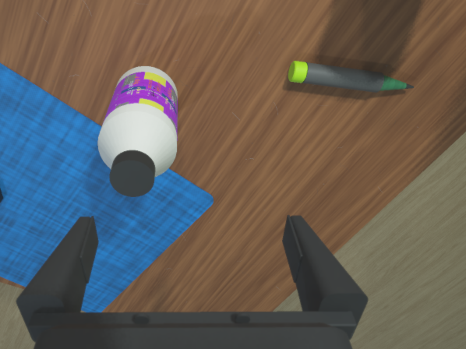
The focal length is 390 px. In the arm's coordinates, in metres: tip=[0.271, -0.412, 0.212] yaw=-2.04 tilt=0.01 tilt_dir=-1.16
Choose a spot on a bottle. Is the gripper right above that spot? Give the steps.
Bottle: at (140, 130)
Going straight down, the gripper lands at: (185, 69)
Gap right in the picture ~ -0.033 m
Gap up in the picture ~ -0.006 m
Picture right, in the arm's axes = (cos(yaw), sin(yaw)) = (cos(-2.04), sin(-2.04)) = (-0.452, -0.892)
Picture up, in the arm's axes = (-sin(yaw), cos(yaw)) = (0.892, -0.452)
Move = gap right * picture right + gap up * picture up = -0.033 * (-0.452, -0.892) + (-0.006) * (0.892, -0.452) = (0.010, 0.032) m
Target = tip + move = (0.271, -0.412) + (0.010, 0.032) = (0.281, -0.380) m
Length of the move = sqrt(0.010**2 + 0.032**2) = 0.034 m
Lined up (within 0.02 m)? 0.034 >= 0.02, so no
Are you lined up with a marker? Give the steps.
Marker: at (343, 77)
Going straight down, the gripper lands at: (185, 69)
Gap right in the picture ~ 0.139 m
Gap up in the picture ~ -0.004 m
Picture right, in the arm's axes = (cos(yaw), sin(yaw)) = (cos(-2.04), sin(-2.04)) = (-0.452, -0.892)
Picture up, in the arm's axes = (-sin(yaw), cos(yaw)) = (0.892, -0.452)
Move = gap right * picture right + gap up * picture up = 0.139 * (-0.452, -0.892) + (-0.004) * (0.892, -0.452) = (-0.066, -0.122) m
Target = tip + move = (0.271, -0.412) + (-0.066, -0.122) = (0.205, -0.534) m
Length of the move = sqrt((-0.066)**2 + (-0.122)**2) = 0.139 m
Lined up (within 0.02 m)? 0.139 >= 0.02, so no
